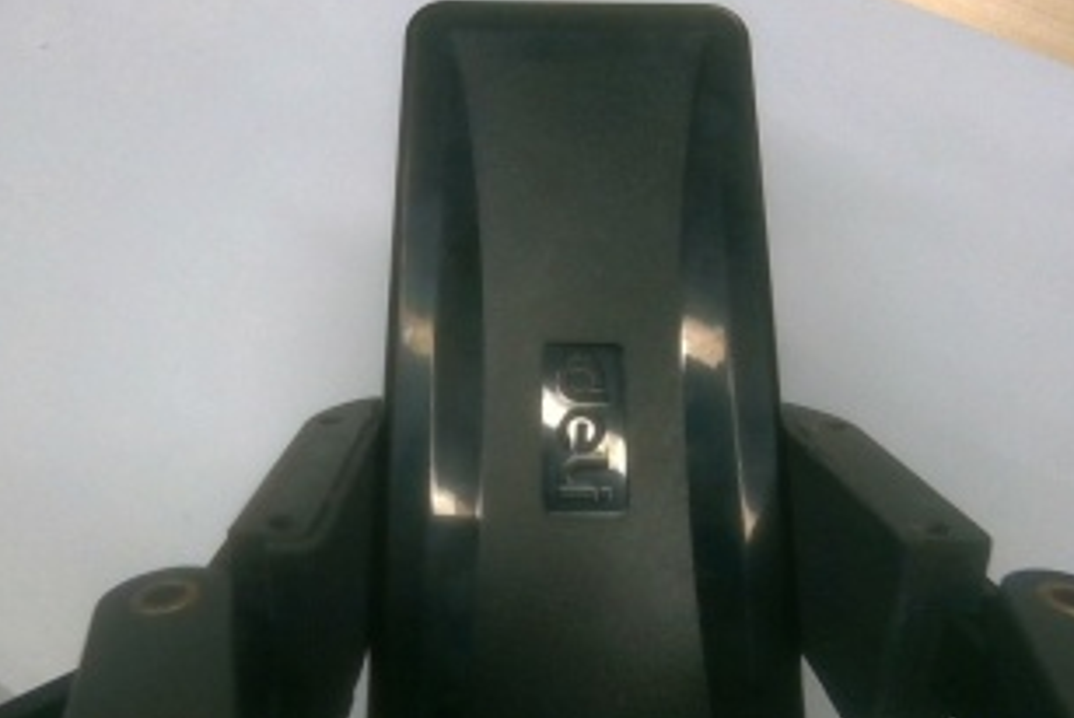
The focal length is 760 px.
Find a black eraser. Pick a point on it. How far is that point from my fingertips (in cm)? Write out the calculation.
Where the fingertips would meet: at (565, 461), depth ≈ 11.2 cm
Black eraser: at (571, 404), depth ≈ 8.4 cm
Ahead = object depth - fingertip depth = 8.4 - 11.2 = -2.8 cm
Right of the fingertips ≈ -0.2 cm
Down from the fingertips ≈ -0.8 cm
Distance = √(ahead² + right² + down²) = √((-2.8)² + (-0.2)² + (-0.8)²) = 2.9 cm
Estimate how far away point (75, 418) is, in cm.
16.3
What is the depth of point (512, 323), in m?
0.087
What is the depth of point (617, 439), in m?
0.083
